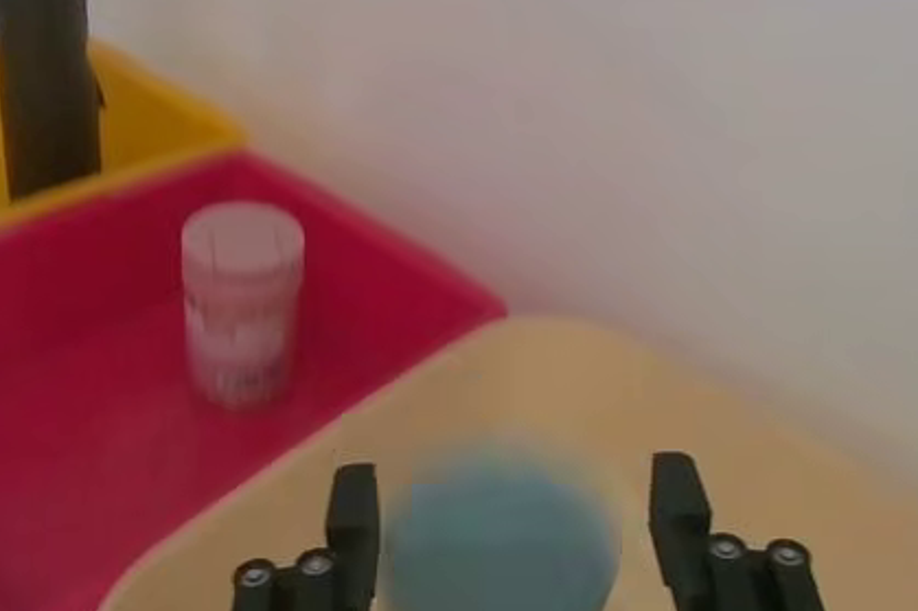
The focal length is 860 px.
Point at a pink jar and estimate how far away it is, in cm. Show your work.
Location: (242, 248)
Endpoints: (243, 202), (243, 406)
Apparent size = 406 − 202 = 204 px
True size ≈ 8.8 cm
Distance from the camera = focal length × true size / apparent size = 860 × 8.8 / 204 = 37.1 cm
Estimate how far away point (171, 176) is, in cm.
40.0
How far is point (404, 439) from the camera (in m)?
0.32
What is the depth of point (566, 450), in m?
0.38
